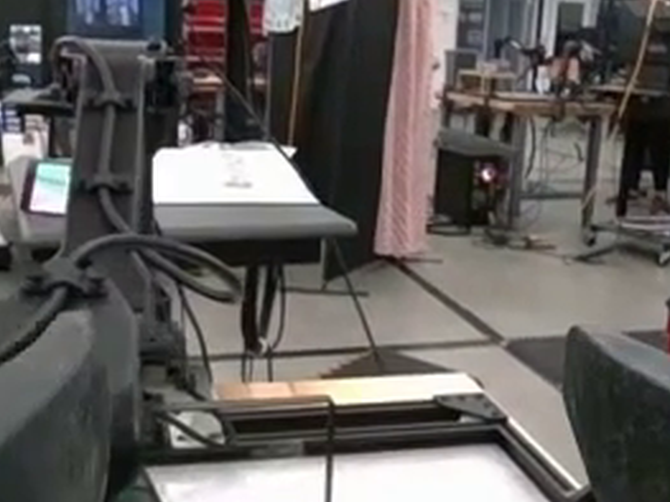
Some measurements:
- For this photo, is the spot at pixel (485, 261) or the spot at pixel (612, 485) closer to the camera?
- The spot at pixel (612, 485).
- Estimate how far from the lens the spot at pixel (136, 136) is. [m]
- 0.48 m.
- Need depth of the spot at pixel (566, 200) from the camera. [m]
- 5.74 m.
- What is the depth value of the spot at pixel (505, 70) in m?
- 5.41 m.
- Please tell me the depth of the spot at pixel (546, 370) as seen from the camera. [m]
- 3.27 m.
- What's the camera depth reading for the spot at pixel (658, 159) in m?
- 5.15 m.
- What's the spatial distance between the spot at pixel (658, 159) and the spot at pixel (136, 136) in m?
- 5.13 m.
